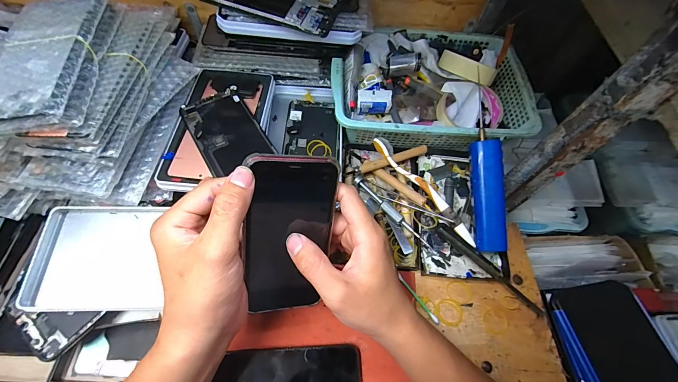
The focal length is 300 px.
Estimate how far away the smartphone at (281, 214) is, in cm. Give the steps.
Edges: (288, 155), (288, 308)
Real size parallel to the image plane ≈ 13.3 cm
Apparent size = 308 − 155 = 153 px
Depth = focal length × real size / apparent size = 300 × 13.3 / 153 = 26.1 cm
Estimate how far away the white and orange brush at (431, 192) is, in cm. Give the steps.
Edges: (373, 139), (475, 245)
Real size parallel to the image plane ≈ 19.1 cm
Apparent size = √((475 − 373)² + (245 − 139)²) = 147 px
Depth = focal length × real size / apparent size = 300 × 19.1 / 147 = 39.0 cm
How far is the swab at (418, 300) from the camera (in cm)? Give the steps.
Edges: (397, 275), (438, 324)
Real size parallel to the image plane ≈ 7.2 cm
Apparent size = √((438 − 397)² + (324 − 275)²) = 64 px
Depth = focal length × real size / apparent size = 300 × 7.2 / 64 = 33.8 cm
